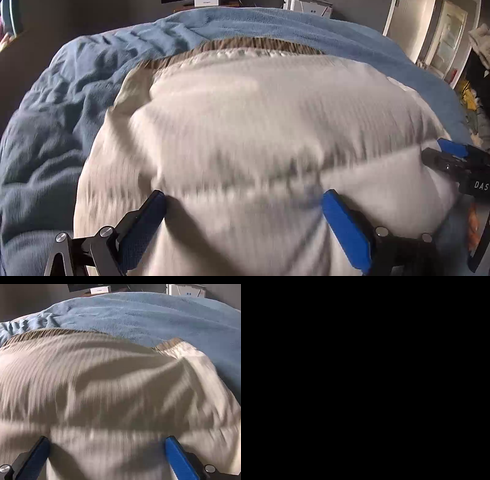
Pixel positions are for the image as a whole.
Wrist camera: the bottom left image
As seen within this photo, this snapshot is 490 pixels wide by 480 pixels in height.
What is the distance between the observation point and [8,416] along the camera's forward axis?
0.095 meters

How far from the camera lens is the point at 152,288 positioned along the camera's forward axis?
4.192 ft

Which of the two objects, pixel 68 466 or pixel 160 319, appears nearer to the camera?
pixel 68 466

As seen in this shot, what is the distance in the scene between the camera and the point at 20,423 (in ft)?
0.313

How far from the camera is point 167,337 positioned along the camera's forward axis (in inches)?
13.73

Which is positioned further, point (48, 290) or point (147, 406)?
point (48, 290)

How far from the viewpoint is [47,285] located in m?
1.332

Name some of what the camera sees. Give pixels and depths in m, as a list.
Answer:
- blue blanket (180, 321): 0.341 m

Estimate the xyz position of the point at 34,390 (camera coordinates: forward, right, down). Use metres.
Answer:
(0.108, -0.071, 0.005)

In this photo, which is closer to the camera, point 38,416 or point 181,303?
point 38,416

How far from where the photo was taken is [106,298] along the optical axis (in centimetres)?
52.0

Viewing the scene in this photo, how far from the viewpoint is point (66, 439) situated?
0.098m

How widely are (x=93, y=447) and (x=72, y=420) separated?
0.025 meters

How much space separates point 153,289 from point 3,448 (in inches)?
64.23

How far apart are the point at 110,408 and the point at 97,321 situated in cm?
41.6

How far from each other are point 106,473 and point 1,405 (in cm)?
10.4

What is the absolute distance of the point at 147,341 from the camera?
0.346m

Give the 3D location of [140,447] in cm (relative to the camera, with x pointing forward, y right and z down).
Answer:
(10.0, 1.5, 4.7)
